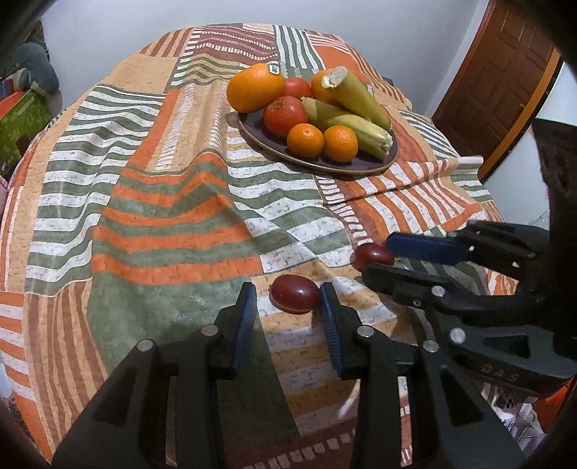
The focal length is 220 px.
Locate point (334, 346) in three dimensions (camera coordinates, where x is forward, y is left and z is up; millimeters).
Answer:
(79, -18, -45)

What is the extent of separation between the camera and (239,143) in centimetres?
20.7

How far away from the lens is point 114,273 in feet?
0.324

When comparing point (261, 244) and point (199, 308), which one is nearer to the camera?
point (199, 308)

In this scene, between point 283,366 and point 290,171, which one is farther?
point 290,171

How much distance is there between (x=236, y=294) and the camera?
12.4 centimetres

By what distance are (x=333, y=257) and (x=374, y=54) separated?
1.714m

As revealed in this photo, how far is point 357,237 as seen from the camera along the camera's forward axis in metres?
0.157

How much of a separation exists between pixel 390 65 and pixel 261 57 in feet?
4.951

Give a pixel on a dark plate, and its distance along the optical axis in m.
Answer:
(375, 164), 0.211 m

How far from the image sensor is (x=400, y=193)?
19.9cm

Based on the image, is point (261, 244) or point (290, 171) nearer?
point (261, 244)

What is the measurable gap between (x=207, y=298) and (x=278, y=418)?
7.8 centimetres

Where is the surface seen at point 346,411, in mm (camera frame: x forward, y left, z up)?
(83, -29, -91)

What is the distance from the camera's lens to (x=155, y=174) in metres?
0.172

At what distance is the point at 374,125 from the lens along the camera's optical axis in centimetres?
20.5

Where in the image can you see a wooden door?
(505,72)

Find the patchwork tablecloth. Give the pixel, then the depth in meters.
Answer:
(151, 201), 0.154 meters

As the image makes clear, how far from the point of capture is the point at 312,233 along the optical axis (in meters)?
0.154

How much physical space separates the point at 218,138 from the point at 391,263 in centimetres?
17.9
